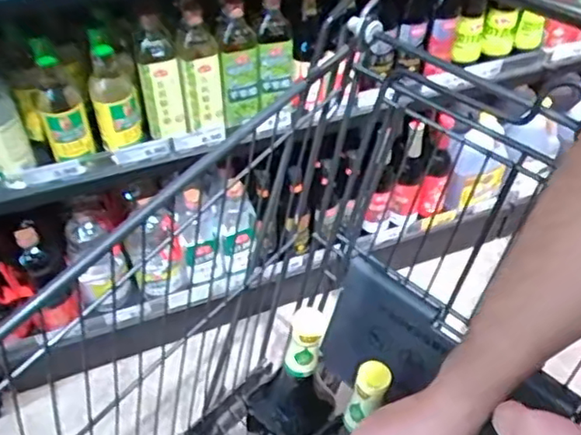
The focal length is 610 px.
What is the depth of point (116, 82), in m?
0.91
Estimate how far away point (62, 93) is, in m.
0.88
